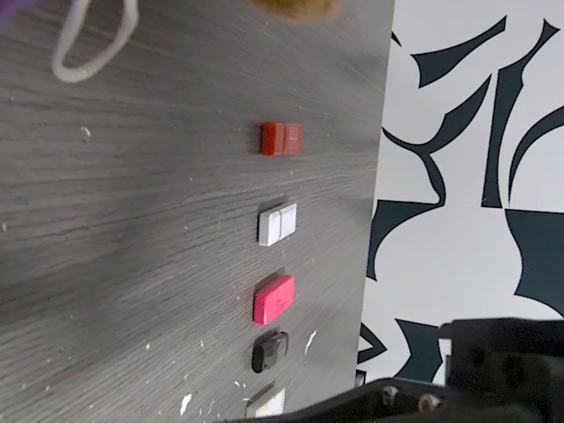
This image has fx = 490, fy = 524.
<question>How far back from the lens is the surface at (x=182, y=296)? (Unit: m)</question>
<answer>0.206 m</answer>
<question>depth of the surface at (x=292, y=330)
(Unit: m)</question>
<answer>0.388 m</answer>
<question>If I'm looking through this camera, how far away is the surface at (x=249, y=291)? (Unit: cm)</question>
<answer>28.7 cm</answer>
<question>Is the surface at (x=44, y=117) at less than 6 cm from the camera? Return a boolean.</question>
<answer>False</answer>
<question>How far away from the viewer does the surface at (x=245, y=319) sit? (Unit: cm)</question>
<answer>28.5 cm</answer>
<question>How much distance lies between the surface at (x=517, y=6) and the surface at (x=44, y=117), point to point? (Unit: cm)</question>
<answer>72.4 cm</answer>
